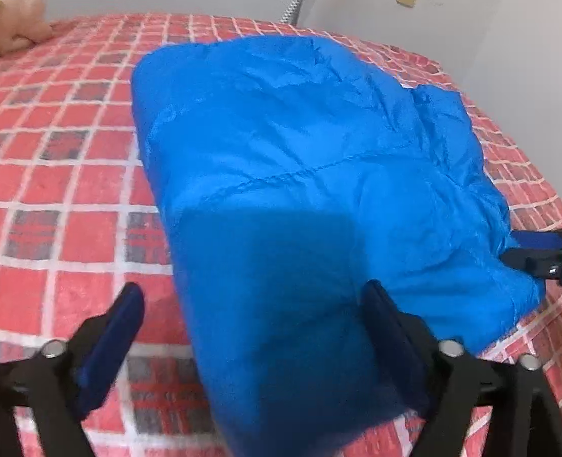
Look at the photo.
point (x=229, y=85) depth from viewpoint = 0.172 m
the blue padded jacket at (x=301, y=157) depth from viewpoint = 0.145 m
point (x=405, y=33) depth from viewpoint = 1.023 m
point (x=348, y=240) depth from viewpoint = 0.128 m
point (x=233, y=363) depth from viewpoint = 0.099 m
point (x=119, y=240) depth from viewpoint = 0.186 m
